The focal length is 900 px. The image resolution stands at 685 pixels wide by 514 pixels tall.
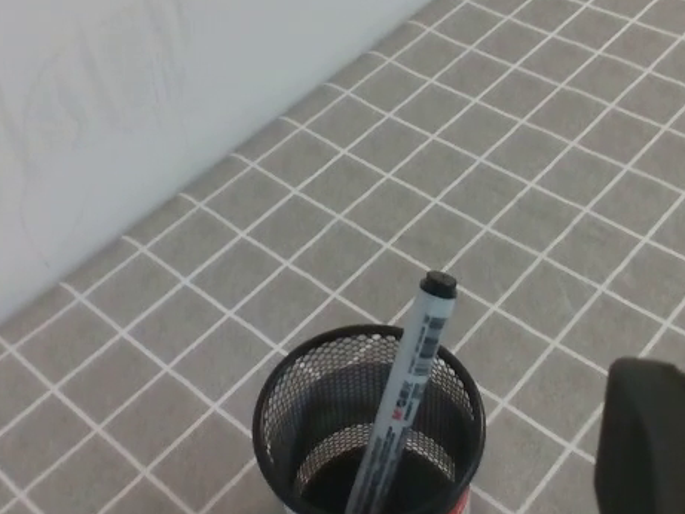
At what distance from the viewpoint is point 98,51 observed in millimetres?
496

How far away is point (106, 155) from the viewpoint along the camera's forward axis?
536 millimetres

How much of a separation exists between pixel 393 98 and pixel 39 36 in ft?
0.851

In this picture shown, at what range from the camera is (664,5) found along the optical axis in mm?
682

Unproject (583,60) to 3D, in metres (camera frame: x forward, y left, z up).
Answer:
(0.646, -0.172, 0.141)

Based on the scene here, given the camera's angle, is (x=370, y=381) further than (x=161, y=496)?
No

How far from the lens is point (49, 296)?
21.28 inches

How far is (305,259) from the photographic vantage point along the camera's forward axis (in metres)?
0.542

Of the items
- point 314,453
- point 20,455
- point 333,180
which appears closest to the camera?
point 314,453

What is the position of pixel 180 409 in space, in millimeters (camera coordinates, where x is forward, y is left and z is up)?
(480, 86, -81)

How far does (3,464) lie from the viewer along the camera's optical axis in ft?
1.534

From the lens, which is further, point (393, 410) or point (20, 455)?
point (20, 455)

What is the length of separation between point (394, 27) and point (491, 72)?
91 mm

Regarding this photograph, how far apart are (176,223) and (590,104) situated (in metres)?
0.289

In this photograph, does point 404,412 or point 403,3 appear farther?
point 403,3

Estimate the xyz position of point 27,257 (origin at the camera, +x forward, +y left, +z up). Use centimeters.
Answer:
(52.8, 18.5, 0.0)

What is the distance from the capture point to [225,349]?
50.3 cm

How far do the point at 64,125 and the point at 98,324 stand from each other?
0.380 ft

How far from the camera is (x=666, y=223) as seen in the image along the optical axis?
53.8 cm

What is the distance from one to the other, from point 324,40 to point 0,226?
0.263 metres

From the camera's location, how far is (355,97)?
0.640 metres

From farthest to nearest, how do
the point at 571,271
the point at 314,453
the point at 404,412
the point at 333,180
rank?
the point at 333,180 → the point at 571,271 → the point at 314,453 → the point at 404,412

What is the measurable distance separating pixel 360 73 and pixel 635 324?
0.279 m
